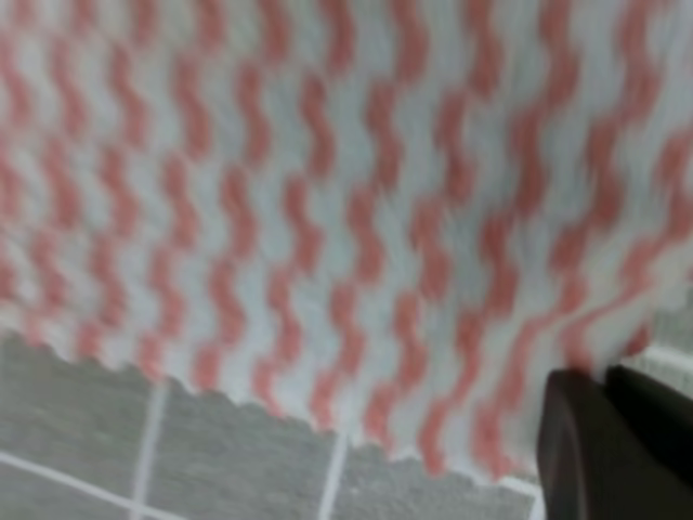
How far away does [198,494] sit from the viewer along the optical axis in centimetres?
18.3

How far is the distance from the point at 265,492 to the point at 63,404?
0.205 feet

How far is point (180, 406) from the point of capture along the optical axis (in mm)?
179

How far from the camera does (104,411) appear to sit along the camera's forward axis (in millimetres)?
185

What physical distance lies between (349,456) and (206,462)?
41 mm

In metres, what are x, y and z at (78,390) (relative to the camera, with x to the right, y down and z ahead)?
(-0.072, 0.031, 0.185)

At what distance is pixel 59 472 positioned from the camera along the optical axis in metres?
0.191

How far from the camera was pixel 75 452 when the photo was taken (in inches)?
7.44

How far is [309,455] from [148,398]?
0.047m

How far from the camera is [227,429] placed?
17.8 centimetres

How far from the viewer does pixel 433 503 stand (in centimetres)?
16.6

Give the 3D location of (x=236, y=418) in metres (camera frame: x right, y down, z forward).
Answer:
(-0.026, 0.037, 0.176)

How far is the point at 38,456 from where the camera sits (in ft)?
0.629

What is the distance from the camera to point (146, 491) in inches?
7.34

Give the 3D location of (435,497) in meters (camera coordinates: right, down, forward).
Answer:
(0.025, 0.055, 0.166)
